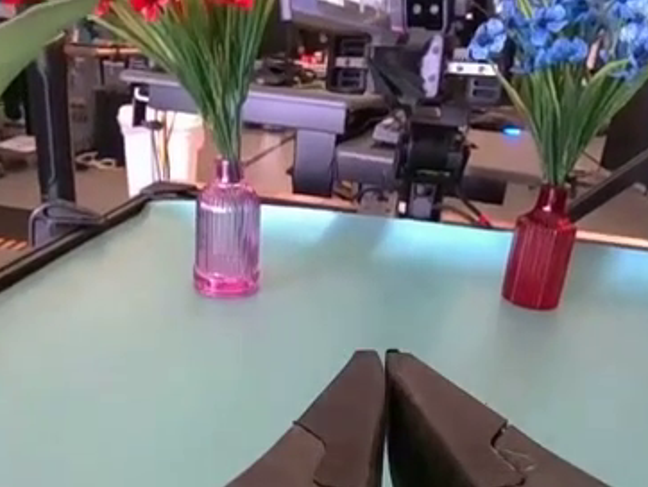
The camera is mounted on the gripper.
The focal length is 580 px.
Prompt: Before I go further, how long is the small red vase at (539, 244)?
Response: 12.3 centimetres or so.

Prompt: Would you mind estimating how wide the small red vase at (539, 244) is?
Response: Best guess: 5.7 centimetres.

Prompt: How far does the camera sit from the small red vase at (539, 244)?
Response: The depth is 57.0 centimetres.

